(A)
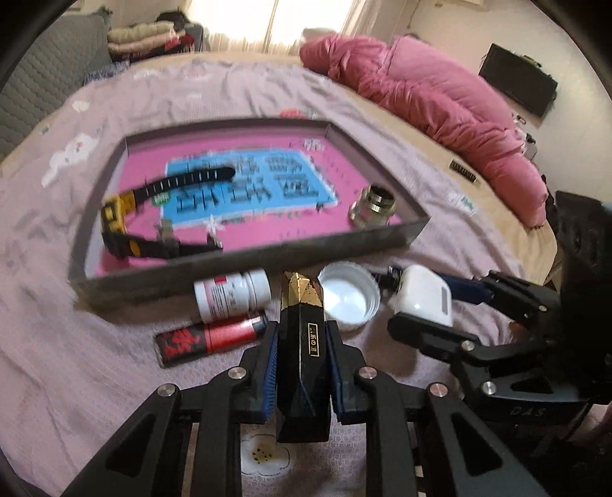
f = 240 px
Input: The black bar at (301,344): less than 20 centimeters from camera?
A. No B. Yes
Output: B. Yes
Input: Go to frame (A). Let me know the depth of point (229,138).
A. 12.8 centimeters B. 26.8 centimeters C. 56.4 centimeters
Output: B. 26.8 centimeters
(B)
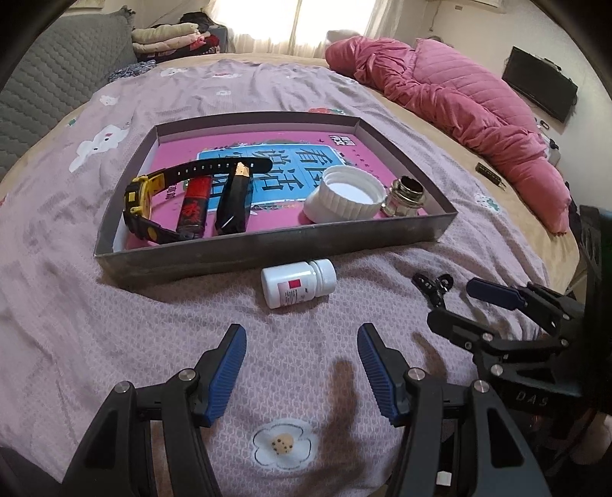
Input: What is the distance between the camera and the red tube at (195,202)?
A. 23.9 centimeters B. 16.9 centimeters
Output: B. 16.9 centimeters
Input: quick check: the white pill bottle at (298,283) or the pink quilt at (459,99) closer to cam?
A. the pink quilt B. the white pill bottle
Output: B. the white pill bottle
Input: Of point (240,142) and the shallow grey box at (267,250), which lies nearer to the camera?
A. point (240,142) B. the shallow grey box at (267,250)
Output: B. the shallow grey box at (267,250)
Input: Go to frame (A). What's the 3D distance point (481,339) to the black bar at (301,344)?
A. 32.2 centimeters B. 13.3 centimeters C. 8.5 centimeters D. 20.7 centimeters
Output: D. 20.7 centimeters
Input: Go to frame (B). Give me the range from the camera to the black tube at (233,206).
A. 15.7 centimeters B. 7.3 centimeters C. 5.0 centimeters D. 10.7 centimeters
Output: A. 15.7 centimeters
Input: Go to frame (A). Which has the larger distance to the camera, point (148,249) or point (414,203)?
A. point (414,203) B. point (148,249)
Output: A. point (414,203)
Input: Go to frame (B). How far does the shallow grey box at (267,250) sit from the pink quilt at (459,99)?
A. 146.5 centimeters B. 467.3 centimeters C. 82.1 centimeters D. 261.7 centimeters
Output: C. 82.1 centimeters
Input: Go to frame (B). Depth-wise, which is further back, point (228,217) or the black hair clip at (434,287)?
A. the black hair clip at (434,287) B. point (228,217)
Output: A. the black hair clip at (434,287)
